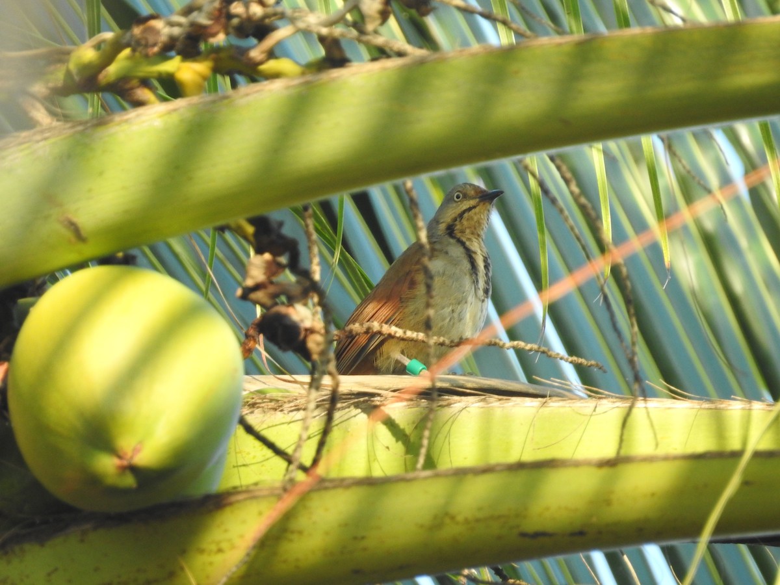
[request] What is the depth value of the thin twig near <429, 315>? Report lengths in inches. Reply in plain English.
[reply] In camera coordinates, the thin twig near <429, 315> has a depth of 40.5 inches.
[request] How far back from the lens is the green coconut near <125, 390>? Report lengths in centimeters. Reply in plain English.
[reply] The green coconut near <125, 390> sits 100.3 centimeters from the camera.
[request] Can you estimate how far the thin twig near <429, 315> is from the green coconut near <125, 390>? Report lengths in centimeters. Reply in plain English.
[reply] A string stretched from the green coconut near <125, 390> to the thin twig near <429, 315> would measure 23.3 centimeters.
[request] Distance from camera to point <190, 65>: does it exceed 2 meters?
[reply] no
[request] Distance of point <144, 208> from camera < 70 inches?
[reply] yes
